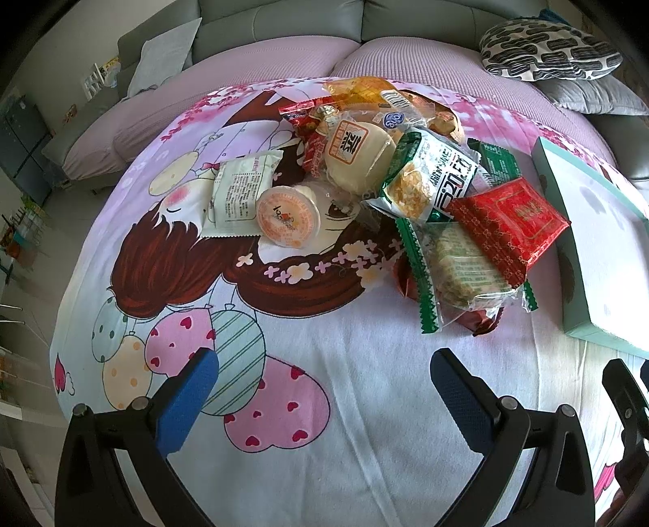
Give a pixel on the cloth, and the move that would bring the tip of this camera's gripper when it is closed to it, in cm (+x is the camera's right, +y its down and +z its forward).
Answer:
[365,425], offset (2.4, 4.7, -1.0)

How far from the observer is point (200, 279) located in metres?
0.171

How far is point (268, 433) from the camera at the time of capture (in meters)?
0.123

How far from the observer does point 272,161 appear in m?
0.197

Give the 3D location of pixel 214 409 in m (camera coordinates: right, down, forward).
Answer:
(-0.068, 0.082, 0.130)

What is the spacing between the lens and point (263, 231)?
0.176 meters

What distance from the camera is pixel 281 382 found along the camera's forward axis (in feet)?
0.444

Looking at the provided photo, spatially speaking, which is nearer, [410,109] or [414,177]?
[414,177]

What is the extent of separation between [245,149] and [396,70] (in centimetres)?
34.4

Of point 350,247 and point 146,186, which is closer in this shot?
point 350,247

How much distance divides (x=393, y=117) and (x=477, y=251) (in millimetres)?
104

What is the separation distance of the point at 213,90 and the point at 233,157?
40.1 cm

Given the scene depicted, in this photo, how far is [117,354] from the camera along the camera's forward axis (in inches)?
5.64

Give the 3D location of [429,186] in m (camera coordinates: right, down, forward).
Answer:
(0.066, -0.057, 0.137)

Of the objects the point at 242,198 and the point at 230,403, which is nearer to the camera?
the point at 230,403

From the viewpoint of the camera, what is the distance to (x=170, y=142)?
259 mm

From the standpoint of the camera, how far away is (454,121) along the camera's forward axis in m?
0.166

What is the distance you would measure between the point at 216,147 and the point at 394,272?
22.7cm
